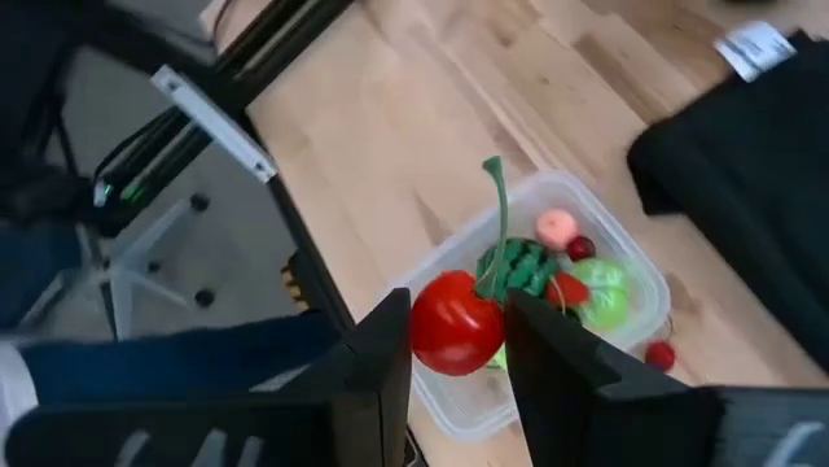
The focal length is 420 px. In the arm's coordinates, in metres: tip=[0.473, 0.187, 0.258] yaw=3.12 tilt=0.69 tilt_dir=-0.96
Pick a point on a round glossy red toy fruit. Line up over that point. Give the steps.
Round glossy red toy fruit: pixel (456, 318)
Going straight down, the gripper lands at: (463, 305)
Offset right in the picture ≈ 0.002 m
Offset up in the picture ≈ -0.003 m
Picture right, in the arm's axes = (cos(yaw), sin(yaw)) = (cos(3.12), sin(3.12)) = (-1.000, 0.022)
Picture up, in the arm's axes = (-sin(yaw), cos(yaw)) = (-0.022, -1.000)
Move = offset right × picture right + offset up × picture up = 0.002 × (-1.000, 0.022) + (-0.003) × (-0.022, -1.000) = (-0.002, 0.003) m
New position = tip + move = (0.473, 0.187) + (-0.002, 0.003) = (0.471, 0.190) m
Distance to move = √((-0.002)² + 0.003²) = 0.004 m
Lined up before the move (within 0.02 m)? 0.004 < 0.02, so yes
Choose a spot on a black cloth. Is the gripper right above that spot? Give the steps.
Black cloth: pixel (729, 161)
Going straight down, the gripper lands at: (463, 305)
Offset right in the picture ≈ 0.109 m
Offset up in the picture ≈ 0.101 m
Picture right, in the arm's axes = (cos(yaw), sin(yaw)) = (cos(3.12), sin(3.12)) = (-1.000, 0.022)
Picture up, in the arm's axes = (-sin(yaw), cos(yaw)) = (-0.022, -1.000)
Move = offset right × picture right + offset up × picture up = 0.109 × (-1.000, 0.022) + 0.101 × (-0.022, -1.000) = (-0.111, -0.099) m
New position = tip + move = (0.473, 0.187) + (-0.111, -0.099) = (0.362, 0.088) m
Distance to move = √((-0.111)² + (-0.099)²) = 0.149 m
Lined up (within 0.02 m)? 0.149 ≥ 0.02, so no
